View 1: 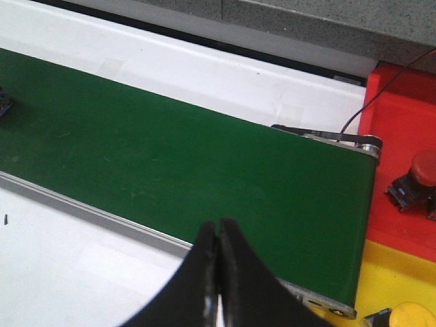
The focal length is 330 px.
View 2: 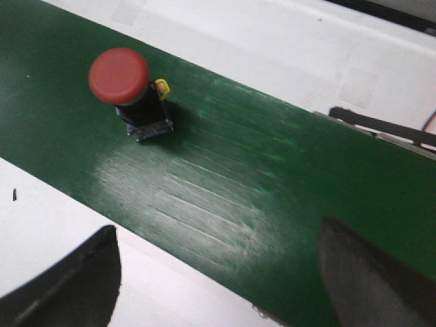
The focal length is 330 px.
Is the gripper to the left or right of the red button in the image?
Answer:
right
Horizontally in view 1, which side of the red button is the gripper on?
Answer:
left
